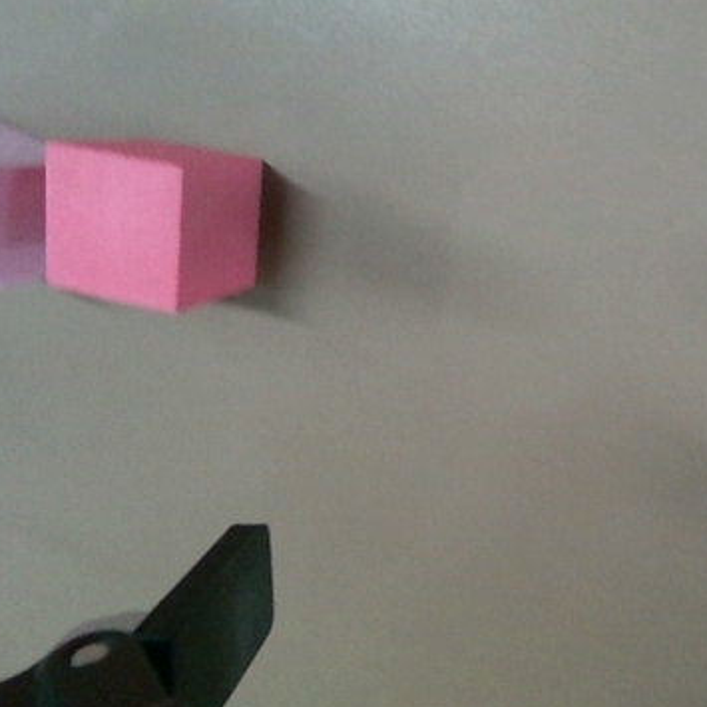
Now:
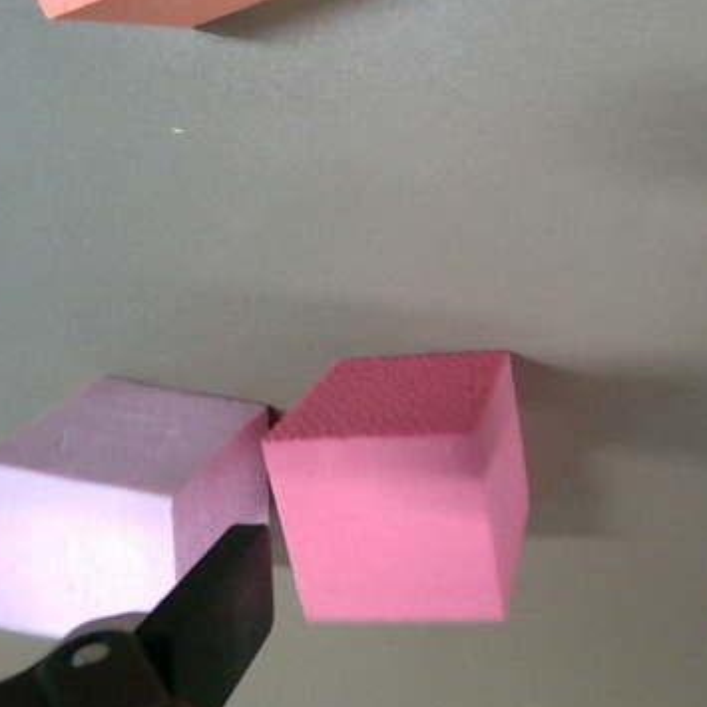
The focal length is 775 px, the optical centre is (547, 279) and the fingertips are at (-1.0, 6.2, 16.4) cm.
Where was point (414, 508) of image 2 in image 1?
[133, 213]
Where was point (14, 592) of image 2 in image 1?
out of view
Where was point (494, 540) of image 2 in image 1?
[184, 254]
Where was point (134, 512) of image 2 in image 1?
out of view
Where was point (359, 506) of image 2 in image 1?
[98, 204]
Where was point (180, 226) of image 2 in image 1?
[59, 11]
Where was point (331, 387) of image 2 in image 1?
[122, 142]
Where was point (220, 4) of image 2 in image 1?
out of view
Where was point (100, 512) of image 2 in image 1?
out of view
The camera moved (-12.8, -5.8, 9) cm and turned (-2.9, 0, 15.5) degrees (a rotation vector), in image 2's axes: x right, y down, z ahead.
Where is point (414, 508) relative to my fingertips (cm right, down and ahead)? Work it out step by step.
Same point in image 1: (133, 213)
Lens distortion: small
Corrected for the turn = (133, 213) rotated by (2.9, 0, -15.5) degrees = (124, 287)
Parallax in x = 124 - 414 = -290 px
Pixels from centre = 124 - 547 = -423 px
Depth = (focal length · move right - pixels from centre · move ahead) / parallax = (775 · (-12.8) - (-423) · 9) / (-290) = (-9920 - (-3807)) / (-290) = -6113 / (-290) = 21.1 cm
Right of the camera = (x - centre x) · depth / focal length = (414 - 547) · 21.1 / 775 = -3.6 cm
Down from the camera = (y - centre y) · depth / focal length = (508 - 279) · 21.1 / 775 = 6.2 cm
Offset = (right, down, depth) - fingertips = (-3.6, 6.2, 21.1) - (-1.0, 6.2, 16.4) = (-2.6, 0.0, 4.7) cm
Would the fingertips close on that exact spot? no
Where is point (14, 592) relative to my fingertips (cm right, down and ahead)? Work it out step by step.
Same point in image 1: out of view, so can't triangulate
Estimated depth ≈ 23.4 cm
Right of the camera ≈ -16.3 cm
Down from the camera ≈ 9.6 cm
Offset = (right, down, depth) - fingertips = (-16.3, 9.6, 23.4) - (-1.0, 6.2, 16.4) = (-15.3, 3.4, 7.0) cm
Would the fingertips close on that exact spot? no
